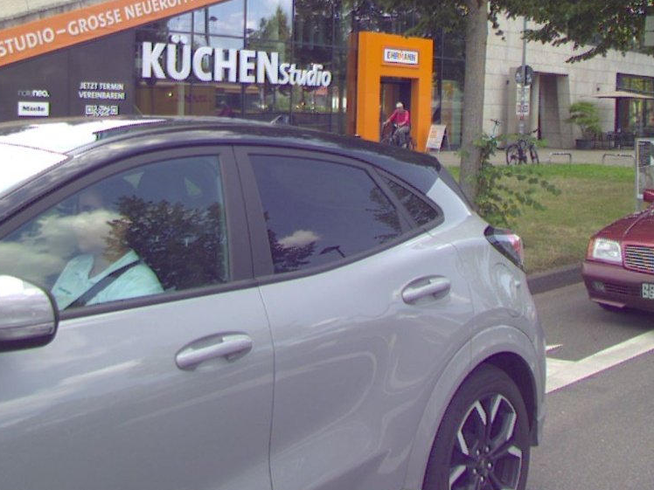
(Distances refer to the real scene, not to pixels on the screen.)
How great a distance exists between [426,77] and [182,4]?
1133 cm

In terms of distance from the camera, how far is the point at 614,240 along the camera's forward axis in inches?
293

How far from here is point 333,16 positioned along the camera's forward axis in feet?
163

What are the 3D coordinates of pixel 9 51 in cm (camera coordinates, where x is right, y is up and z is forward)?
(-773, 449, 2000)

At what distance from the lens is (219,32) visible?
2463cm

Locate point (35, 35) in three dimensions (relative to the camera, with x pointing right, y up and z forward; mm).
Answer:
(-7222, 4966, 20456)

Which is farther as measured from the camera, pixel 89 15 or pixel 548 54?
pixel 548 54

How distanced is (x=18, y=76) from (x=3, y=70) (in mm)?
454

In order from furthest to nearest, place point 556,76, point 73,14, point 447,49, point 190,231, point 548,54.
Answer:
point 447,49 > point 556,76 > point 548,54 > point 73,14 > point 190,231

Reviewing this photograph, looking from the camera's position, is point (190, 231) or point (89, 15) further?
point (89, 15)

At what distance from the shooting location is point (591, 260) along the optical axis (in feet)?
24.3

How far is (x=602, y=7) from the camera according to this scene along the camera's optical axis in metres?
18.1

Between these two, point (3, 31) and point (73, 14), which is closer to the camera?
point (3, 31)

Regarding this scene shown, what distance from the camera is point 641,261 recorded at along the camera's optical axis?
23.2 ft

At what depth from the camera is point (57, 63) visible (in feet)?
69.0

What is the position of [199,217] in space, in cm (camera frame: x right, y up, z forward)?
(-59, 12, 399)

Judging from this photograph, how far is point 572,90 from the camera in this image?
4207 cm

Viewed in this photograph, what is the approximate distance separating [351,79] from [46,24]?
1197 centimetres

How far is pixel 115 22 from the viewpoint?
72.4 ft

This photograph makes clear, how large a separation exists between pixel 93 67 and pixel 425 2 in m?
13.3

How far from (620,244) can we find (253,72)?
64.6 ft

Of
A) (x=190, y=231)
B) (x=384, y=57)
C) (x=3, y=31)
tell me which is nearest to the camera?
(x=190, y=231)

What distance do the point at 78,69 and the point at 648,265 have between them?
17.5 metres
